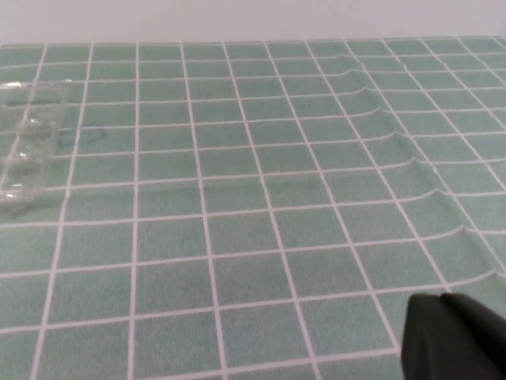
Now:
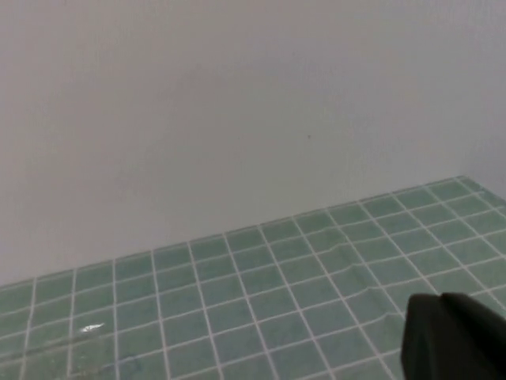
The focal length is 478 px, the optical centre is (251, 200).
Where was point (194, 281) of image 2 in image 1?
[181, 76]
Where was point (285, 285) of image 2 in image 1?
[284, 96]
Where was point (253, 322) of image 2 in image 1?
[242, 121]
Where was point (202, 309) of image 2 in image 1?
[186, 101]
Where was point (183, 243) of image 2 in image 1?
[175, 43]
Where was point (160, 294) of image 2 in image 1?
[140, 80]
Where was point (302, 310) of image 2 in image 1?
[299, 119]
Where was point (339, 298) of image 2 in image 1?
[343, 115]
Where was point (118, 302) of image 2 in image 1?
[90, 79]
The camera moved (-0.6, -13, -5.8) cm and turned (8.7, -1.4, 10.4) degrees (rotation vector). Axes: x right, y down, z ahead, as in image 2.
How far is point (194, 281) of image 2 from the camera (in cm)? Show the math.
In image 1: (181, 76)
Lens distortion: small
Without the rotation = (181, 76) rotated by (-8.7, 1.4, -10.4) degrees = (180, 164)
Shift in y = 164 - 281 = -117 px
Pixels from centre = 164 - 200 = -36 px
Depth = (focal length * move down - pixels from centre * move ahead) / shift = (478 * (-13) - (-36) * (-5.8)) / (-117) = (-6214 - 208.8) / (-117) = -6422.8 / (-117) = 54.9 cm
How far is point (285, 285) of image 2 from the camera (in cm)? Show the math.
In image 1: (284, 96)
Lens distortion: small
Without the rotation = (284, 96) rotated by (-8.7, 1.4, -10.4) degrees = (282, 164)
Shift in y = 164 - 285 = -121 px
Pixels from centre = 164 - 200 = -36 px
Depth = (focal length * move down - pixels from centre * move ahead) / shift = (478 * (-13) - (-36) * (-5.8)) / (-121) = (-6214 - 208.8) / (-121) = -6422.8 / (-121) = 53.1 cm
